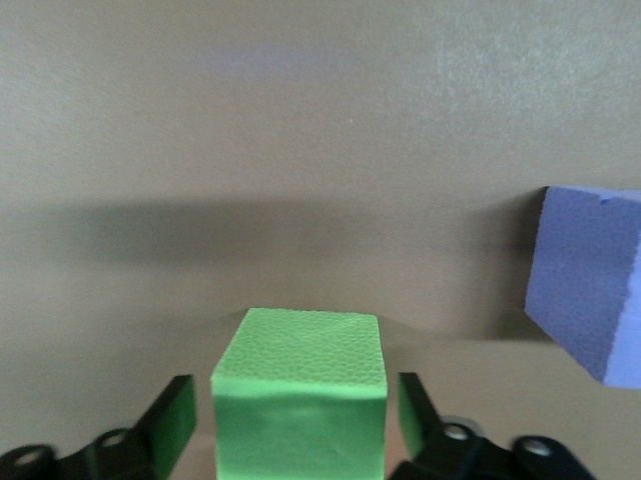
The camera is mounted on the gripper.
distance camera the spot at pixel x=466, y=444
I need it in cm. Round it.
Answer:
10
Measure the straight-line distance from the green block at x=298, y=384 to the spot at pixel x=415, y=355. I need it in cm. Round it.
Answer:
8
How far apart, point to point, are the spot at pixel x=488, y=205 and the spot at pixel x=474, y=48? I need it in cm. Round it.
Answer:
6
Quick one: the green block at x=298, y=384 nearer the lens than the spot at pixel x=393, y=139? Yes or no?
Answer:
yes
Range to the spot at pixel x=369, y=192? I need it in cm. Round it.
Answer:
17
Give me the depth of the spot at pixel x=474, y=48. I need it in cm. Round it.
Answer:
16
the depth at the spot at pixel x=415, y=355? I need it in cm. Round it.
Answer:
19
What's the z-distance of the spot at pixel x=134, y=203 from the camera? I need it in cm. Round it.
Answer:
18
